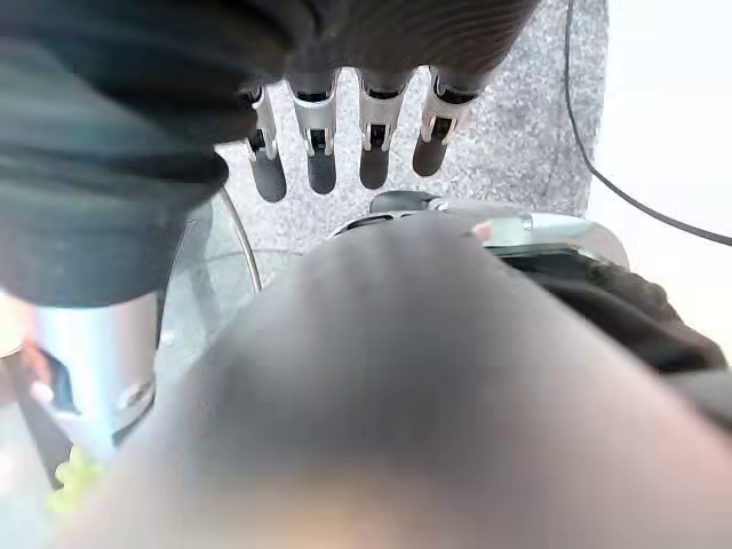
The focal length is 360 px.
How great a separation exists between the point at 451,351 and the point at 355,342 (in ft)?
0.065

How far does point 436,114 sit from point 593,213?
0.601 metres

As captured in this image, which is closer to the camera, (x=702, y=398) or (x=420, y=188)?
(x=702, y=398)

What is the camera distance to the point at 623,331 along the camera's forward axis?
0.089m

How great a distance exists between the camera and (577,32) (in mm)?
545

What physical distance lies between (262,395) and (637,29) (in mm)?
776

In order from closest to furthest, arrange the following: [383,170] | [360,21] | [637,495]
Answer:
[637,495] → [360,21] → [383,170]

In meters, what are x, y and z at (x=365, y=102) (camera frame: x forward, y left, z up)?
(0.139, -0.007, 0.074)

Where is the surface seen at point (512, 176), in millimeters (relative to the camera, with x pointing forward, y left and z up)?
(606, -279, 197)

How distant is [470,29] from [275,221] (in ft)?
2.138

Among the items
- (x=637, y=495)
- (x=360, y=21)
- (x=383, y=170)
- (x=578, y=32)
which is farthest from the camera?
(x=578, y=32)

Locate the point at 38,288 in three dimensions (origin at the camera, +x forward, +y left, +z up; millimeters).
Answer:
(51, 43, 1)

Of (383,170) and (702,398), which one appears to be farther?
(383,170)

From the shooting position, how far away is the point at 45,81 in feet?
0.128

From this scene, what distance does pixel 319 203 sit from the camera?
2.200ft

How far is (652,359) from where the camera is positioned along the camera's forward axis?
0.084m

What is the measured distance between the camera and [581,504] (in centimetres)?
4.2

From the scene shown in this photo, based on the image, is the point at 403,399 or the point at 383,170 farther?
the point at 383,170

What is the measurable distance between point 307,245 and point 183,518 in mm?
666

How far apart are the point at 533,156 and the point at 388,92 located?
572 mm

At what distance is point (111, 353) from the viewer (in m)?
0.058

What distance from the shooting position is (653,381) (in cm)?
6.0

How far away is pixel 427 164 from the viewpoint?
0.556ft
